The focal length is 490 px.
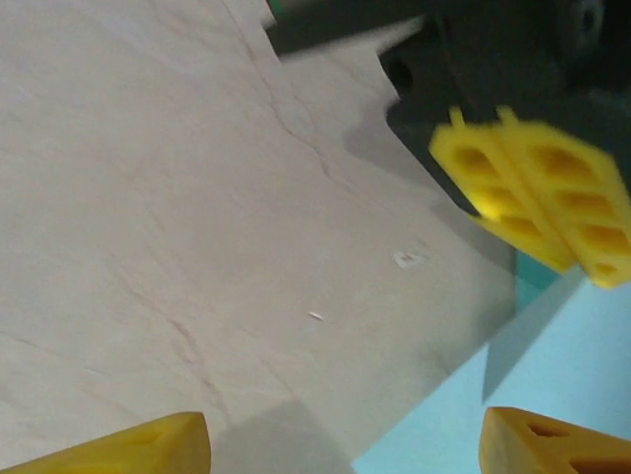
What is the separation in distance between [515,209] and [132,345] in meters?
0.102

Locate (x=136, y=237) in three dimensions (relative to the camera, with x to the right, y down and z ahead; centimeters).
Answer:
(-5.1, 0.0, 14.0)

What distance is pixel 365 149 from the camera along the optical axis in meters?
0.166

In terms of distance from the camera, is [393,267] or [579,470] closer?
[579,470]

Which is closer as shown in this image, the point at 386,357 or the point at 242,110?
the point at 386,357

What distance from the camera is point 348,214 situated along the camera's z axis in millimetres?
156

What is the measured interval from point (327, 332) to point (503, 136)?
0.258 feet

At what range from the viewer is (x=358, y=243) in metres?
0.152

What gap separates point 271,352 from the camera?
13.5 centimetres

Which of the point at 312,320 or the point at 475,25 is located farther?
the point at 312,320

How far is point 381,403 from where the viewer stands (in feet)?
0.445

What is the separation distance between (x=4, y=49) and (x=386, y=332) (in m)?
0.145

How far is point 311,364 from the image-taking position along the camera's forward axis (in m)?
0.136

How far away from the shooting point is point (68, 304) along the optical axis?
5.12 inches

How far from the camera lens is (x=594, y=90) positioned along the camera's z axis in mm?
63

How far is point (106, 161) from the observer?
0.147 m

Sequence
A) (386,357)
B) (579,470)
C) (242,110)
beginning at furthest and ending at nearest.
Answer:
1. (242,110)
2. (386,357)
3. (579,470)

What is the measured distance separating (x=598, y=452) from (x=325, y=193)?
0.351ft

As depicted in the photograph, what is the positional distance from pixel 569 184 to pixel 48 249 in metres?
0.129

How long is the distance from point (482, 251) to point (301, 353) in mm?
70

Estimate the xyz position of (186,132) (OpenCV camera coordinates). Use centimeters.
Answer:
(-4.0, -3.3, 15.5)

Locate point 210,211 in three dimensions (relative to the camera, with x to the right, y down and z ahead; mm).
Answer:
(-31, -7, 147)

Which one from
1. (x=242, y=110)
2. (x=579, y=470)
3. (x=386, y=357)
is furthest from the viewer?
(x=242, y=110)
